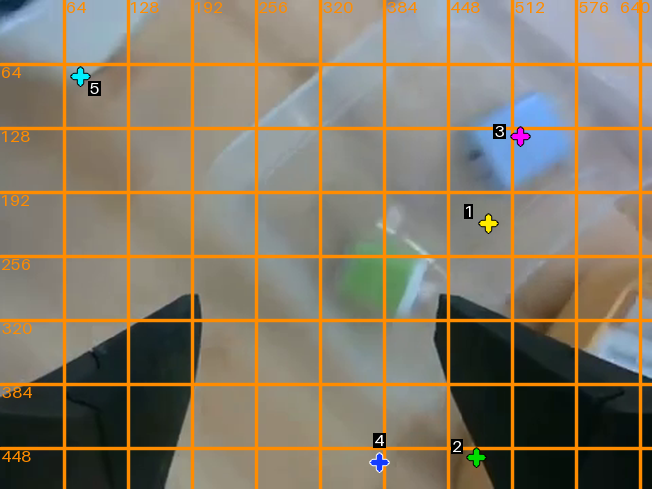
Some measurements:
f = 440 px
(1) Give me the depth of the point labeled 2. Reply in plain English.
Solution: The distance between the lens and the point labeled 2 is 24.9 cm.
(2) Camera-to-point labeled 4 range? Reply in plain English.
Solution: The photo places the point labeled 4 at a depth of 26.5 cm.
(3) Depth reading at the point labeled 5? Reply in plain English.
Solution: The camera sees the point labeled 5 at a depth of 23.7 cm.
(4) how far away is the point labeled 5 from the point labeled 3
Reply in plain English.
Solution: The point labeled 3 and the point labeled 5 sit about 24.5 cm from each other.
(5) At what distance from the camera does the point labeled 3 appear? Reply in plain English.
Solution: Along the camera's viewing axis, the point labeled 3 is 24.6 cm out.
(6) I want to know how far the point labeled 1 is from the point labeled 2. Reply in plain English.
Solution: In the real scene, the point labeled 1 and the point labeled 2 are separated by 13.2 cm, point to point.
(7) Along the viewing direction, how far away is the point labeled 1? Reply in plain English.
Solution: From the viewpoint of this photo, the point labeled 1 is 27.1 cm away.
